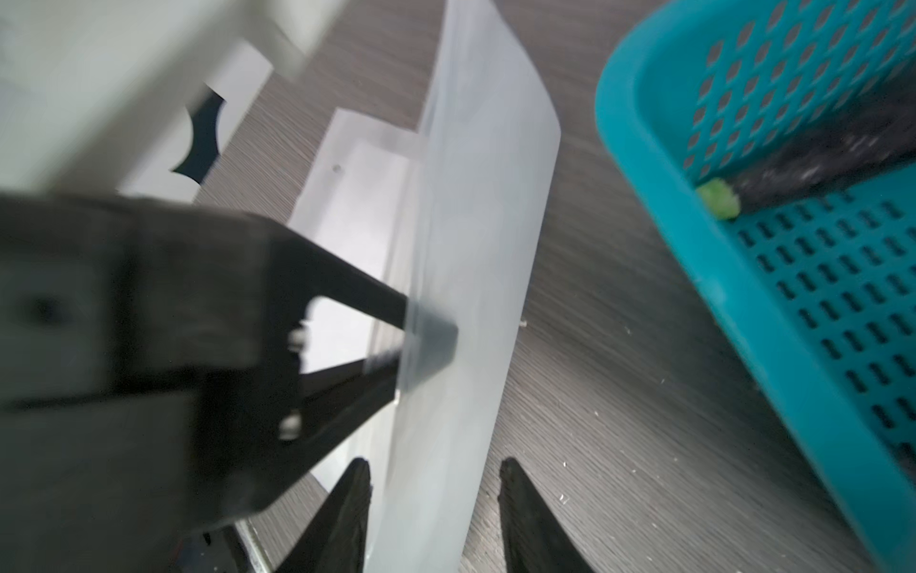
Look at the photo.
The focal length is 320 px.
The end effector reaches the teal basket located at 723,74 with its fingertips after moving 4 inches right, 4 inches up and 4 inches forward.
In the wrist camera frame, the gripper points at the smeared eggplant located at 818,172 by going up.
The lateral offset of the smeared eggplant located at 818,172 from the gripper fingertips is 7 inches right.
Only counting the approach direction, the smeared eggplant located at 818,172 is forward of the fingertip plane by 4 inches.
